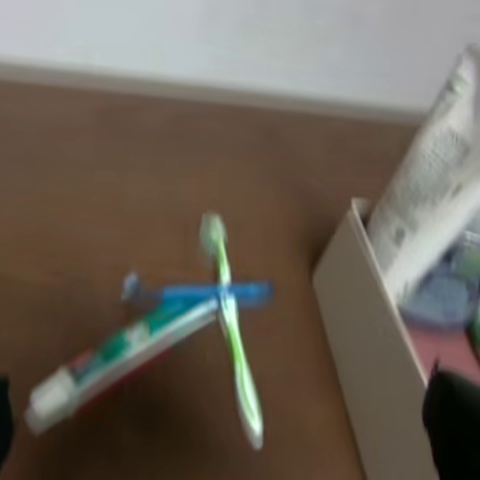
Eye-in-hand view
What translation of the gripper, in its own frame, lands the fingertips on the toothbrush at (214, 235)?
Go 0.003 m right, 0.090 m down and 0.272 m forward.

